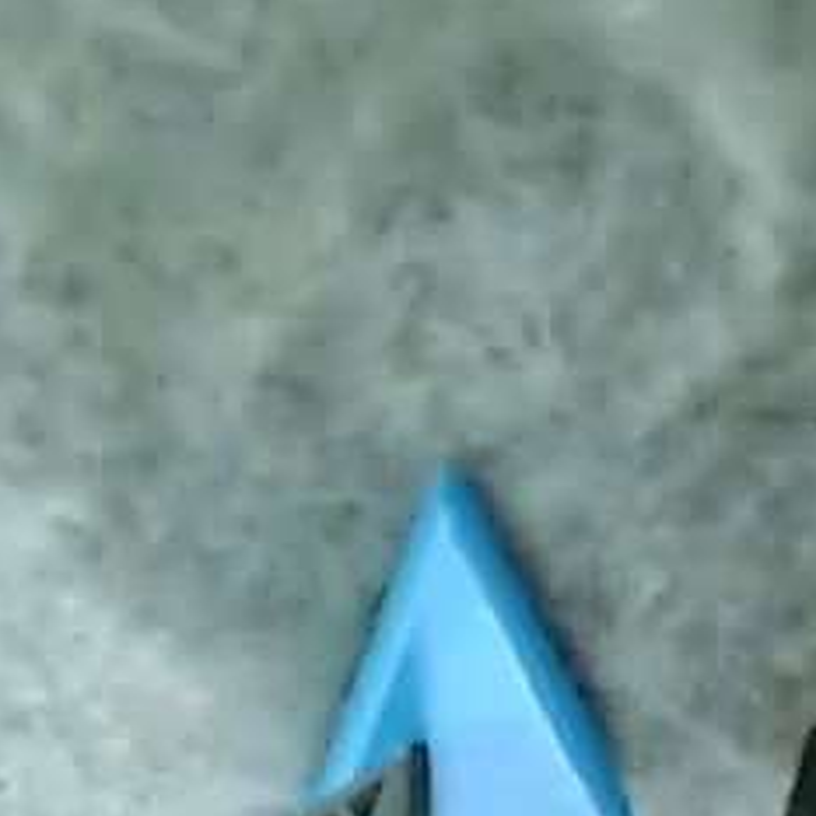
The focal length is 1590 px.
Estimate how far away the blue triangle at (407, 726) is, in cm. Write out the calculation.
Physical size ≈ 2.1 cm
Edge pixels: (313, 775), (563, 647)
Size in the image = √((563 - 313)² + (775 - 647)²) = 281 px
Distance = focal length × physical size / size in the image = 1590 × 2.1 / 281 = 11.9 cm
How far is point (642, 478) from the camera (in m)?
0.113
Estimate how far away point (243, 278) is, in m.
0.103
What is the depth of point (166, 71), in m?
0.096
